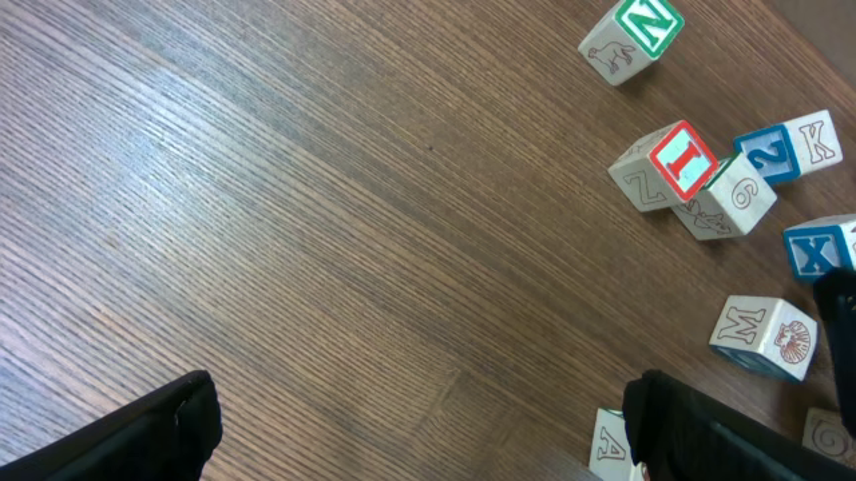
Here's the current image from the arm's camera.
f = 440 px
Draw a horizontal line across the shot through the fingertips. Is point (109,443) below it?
Yes.
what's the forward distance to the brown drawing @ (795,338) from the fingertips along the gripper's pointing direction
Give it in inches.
The brown drawing @ (795,338) is 3.7 in ahead.
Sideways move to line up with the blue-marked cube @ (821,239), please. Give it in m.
Around 0.192 m right.
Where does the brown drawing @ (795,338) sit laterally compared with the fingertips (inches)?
That's 7.0 in right.
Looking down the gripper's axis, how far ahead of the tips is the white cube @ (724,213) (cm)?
The white cube @ (724,213): 12.2 cm.
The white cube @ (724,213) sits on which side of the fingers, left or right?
I'm going with right.
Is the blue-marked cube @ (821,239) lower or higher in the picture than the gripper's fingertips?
The blue-marked cube @ (821,239) is higher in the picture.
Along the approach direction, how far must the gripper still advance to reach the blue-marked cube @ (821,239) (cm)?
I'd say 11.8 cm.
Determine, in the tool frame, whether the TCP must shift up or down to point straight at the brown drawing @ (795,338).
Move down.
